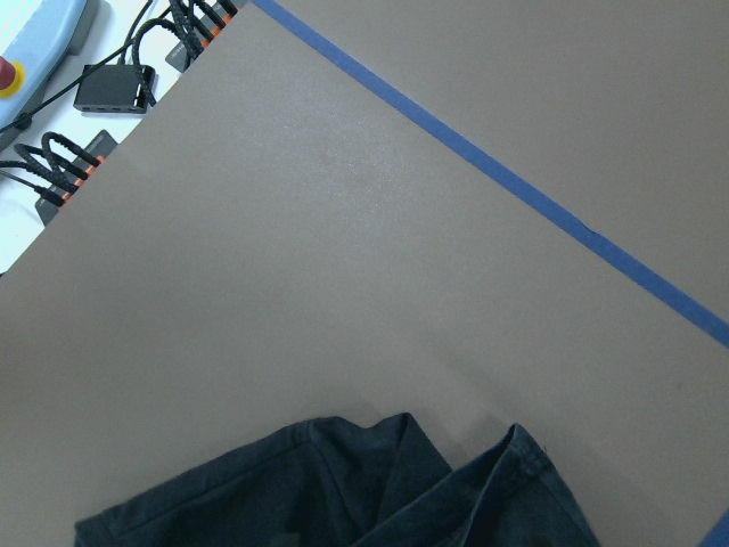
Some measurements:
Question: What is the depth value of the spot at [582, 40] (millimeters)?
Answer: 307 mm

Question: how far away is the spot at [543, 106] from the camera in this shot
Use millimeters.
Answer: 302 mm

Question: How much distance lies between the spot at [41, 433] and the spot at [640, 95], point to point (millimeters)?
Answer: 401 mm

